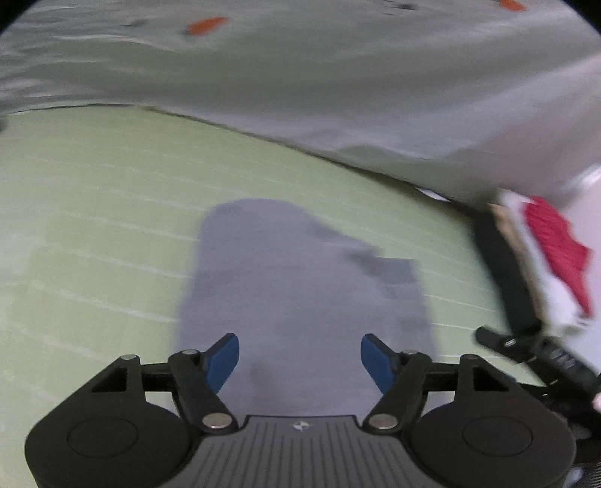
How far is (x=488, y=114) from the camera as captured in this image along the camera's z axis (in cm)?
34.3

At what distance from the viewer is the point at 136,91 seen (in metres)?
0.348

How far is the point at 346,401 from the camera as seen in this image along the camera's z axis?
237mm

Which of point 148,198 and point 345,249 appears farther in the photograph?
point 345,249

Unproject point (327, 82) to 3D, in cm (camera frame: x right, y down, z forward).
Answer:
(4.4, -29.7, 36.9)

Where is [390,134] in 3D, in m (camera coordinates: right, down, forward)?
(0.153, -0.232, 0.416)

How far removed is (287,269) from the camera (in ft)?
0.975

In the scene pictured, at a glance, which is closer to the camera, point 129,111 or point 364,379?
point 364,379

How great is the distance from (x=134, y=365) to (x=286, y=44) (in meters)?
0.437

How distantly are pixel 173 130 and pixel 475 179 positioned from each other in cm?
56.2

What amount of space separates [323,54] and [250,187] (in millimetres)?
238

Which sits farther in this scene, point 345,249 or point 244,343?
point 345,249

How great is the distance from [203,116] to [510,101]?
0.535m

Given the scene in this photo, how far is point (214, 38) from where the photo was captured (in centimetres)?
29.4

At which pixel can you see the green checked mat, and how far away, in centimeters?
(94, 225), 24.4 centimeters

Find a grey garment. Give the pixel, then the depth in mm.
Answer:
(300, 285), 291 mm

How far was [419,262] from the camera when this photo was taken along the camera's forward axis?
414 mm

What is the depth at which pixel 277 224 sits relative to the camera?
343 mm

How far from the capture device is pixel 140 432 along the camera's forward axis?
0.161ft
